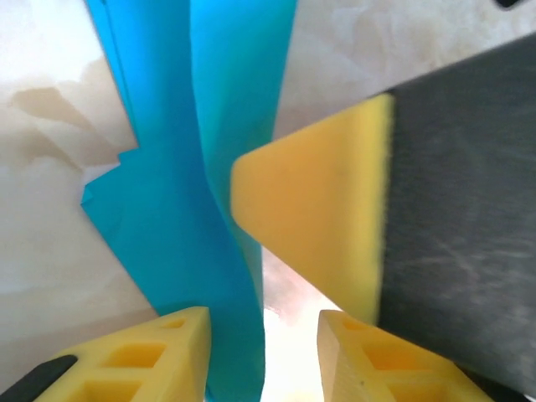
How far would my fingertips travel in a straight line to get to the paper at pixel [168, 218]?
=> 40 mm
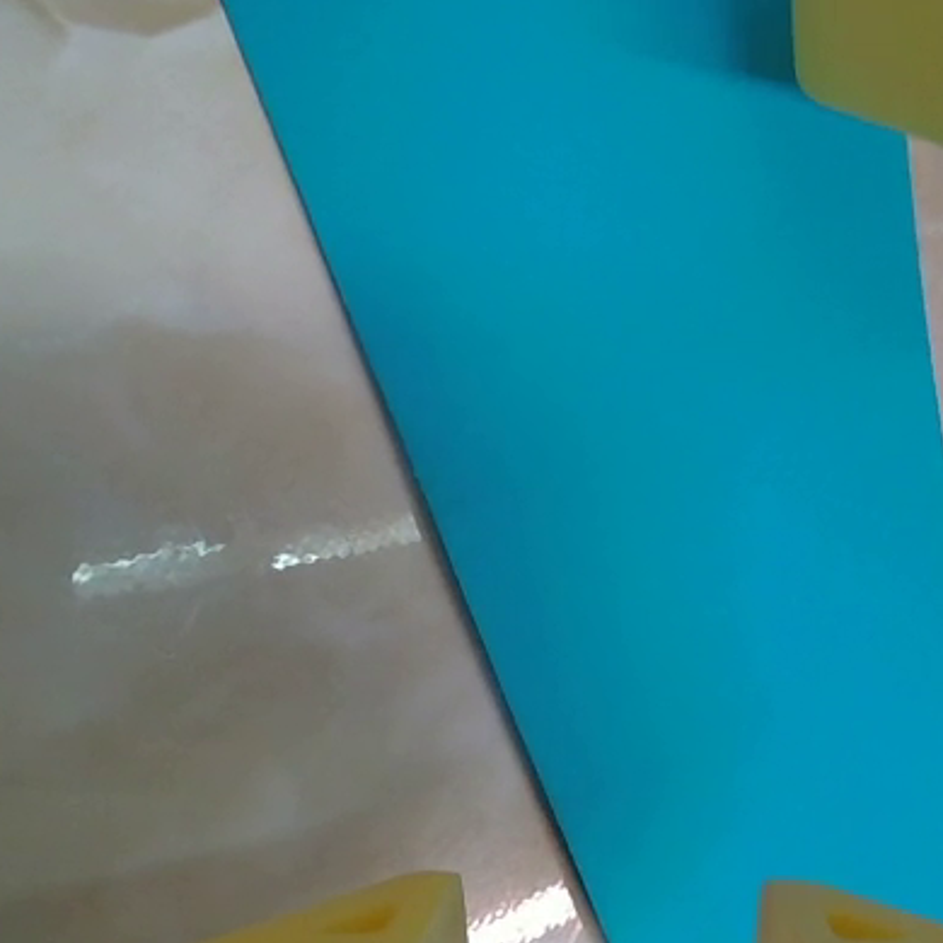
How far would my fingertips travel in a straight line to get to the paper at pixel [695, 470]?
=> 65 mm
